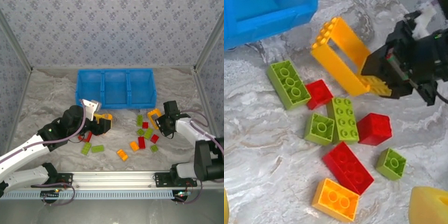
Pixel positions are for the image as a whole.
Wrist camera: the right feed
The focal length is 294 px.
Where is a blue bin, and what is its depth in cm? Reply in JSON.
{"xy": [265, 25], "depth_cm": 38.8}
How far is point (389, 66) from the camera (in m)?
0.36
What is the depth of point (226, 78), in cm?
37.8
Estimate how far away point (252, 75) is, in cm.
39.7
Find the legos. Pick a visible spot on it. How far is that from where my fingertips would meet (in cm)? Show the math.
Where the fingertips would meet: pixel (318, 203), depth ≈ 9.3 cm
Legos: pixel (347, 167), depth ≈ 36.6 cm
Forward = object depth − fingertip depth = 36.6 − 9.3 = 27.3 cm
Right of the fingertips ≈ 4.0 cm
Down from the fingertips ≈ 5.8 cm
Total distance = √(forward² + right² + down²) = √(27.3² + 4.0² + 5.8²) = 28.2 cm
